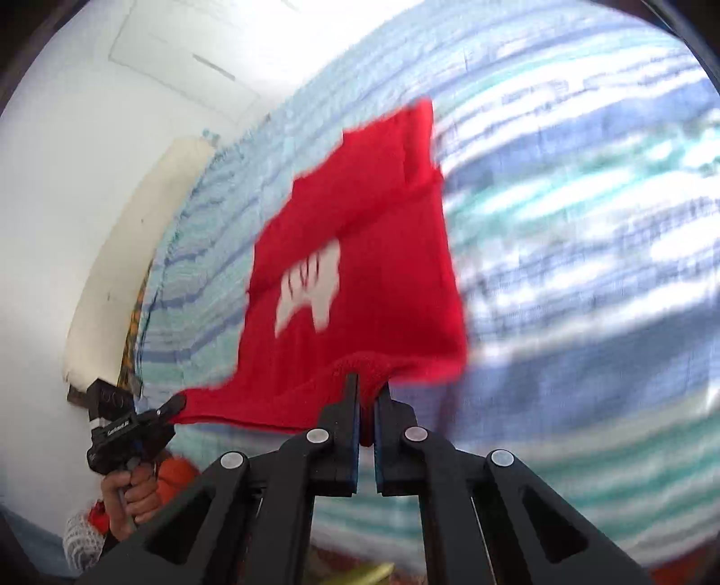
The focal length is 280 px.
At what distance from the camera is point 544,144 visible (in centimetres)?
16.8

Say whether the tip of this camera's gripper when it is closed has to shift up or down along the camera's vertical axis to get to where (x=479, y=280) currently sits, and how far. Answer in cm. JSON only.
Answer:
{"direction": "up", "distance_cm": 5.6}

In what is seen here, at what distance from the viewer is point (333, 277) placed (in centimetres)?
28.2

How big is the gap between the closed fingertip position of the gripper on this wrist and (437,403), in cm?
7.1

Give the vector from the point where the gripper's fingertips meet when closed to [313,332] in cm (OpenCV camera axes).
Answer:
(-4.7, -1.2, 14.3)

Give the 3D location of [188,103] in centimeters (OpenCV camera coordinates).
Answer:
(-143.2, -171.1, 149.0)

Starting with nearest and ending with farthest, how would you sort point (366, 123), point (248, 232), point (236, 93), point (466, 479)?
point (466, 479) → point (366, 123) → point (248, 232) → point (236, 93)

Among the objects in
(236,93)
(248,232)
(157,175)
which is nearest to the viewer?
(248,232)

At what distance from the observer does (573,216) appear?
141 millimetres

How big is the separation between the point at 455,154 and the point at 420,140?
0.055m

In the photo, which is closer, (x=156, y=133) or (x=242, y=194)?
(x=242, y=194)

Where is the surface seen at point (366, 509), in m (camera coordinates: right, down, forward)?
(0.005, 0.160, 0.178)

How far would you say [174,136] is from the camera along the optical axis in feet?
4.527

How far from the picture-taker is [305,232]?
1.186 feet

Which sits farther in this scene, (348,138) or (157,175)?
(157,175)

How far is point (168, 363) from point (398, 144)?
0.874m

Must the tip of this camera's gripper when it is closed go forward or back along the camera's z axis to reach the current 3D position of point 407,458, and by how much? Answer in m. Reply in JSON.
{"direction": "back", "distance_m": 0.058}

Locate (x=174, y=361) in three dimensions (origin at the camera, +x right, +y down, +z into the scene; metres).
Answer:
(-0.568, 0.163, 0.699)

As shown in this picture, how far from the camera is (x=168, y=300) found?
2.681ft

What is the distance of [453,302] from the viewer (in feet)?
0.620

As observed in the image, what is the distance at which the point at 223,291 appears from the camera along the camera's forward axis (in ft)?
1.815

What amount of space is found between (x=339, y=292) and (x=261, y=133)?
1353 millimetres

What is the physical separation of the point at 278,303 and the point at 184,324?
0.577 metres

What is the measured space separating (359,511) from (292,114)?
115.9 cm

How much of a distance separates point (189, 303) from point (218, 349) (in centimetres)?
41.5

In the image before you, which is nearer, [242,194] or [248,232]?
[248,232]

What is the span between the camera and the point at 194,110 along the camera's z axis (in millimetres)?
1535
